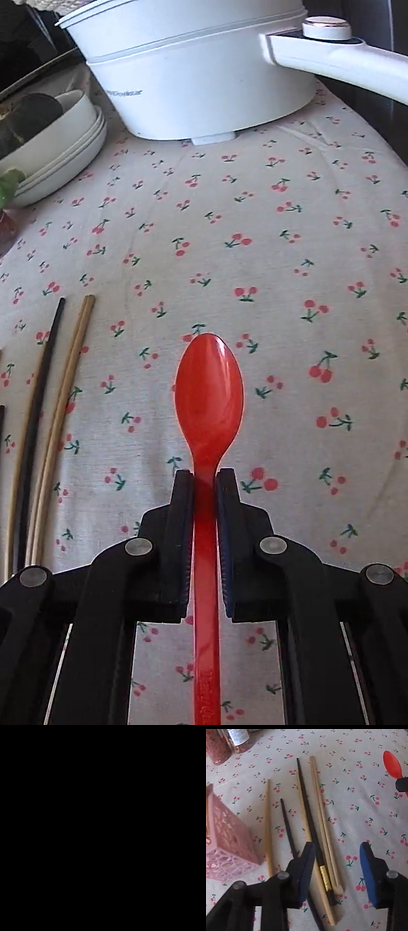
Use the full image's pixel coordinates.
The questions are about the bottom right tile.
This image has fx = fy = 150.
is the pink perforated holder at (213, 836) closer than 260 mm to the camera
Yes.
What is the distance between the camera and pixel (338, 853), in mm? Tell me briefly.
Approximately 191 mm.
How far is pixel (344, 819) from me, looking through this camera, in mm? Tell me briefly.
About 207 mm.
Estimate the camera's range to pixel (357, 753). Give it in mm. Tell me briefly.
252 mm, roughly.
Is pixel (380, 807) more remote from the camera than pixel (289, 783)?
No.
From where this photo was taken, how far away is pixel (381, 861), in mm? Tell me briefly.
Maybe 90 mm.
